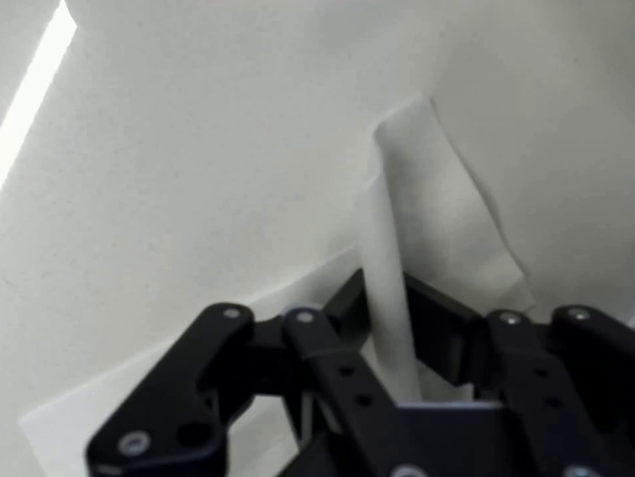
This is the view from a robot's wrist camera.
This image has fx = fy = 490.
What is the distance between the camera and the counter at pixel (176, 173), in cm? ~16.0 cm
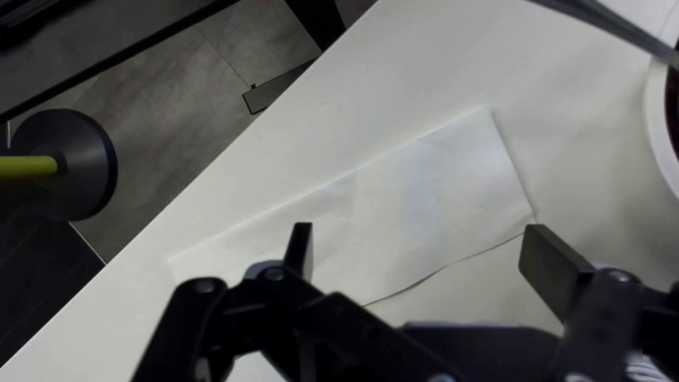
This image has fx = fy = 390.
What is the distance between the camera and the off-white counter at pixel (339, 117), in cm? ~24.5 cm
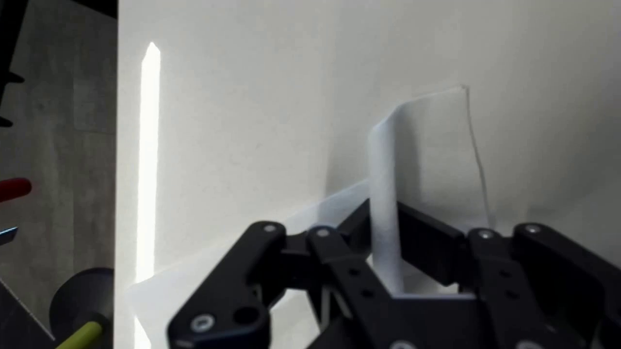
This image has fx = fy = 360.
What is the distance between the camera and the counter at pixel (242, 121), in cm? ~16.6 cm
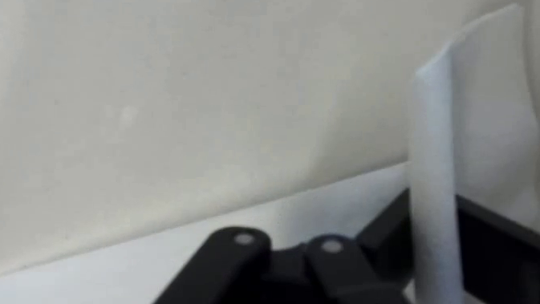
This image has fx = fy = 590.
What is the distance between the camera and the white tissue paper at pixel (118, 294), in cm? ~18.3 cm
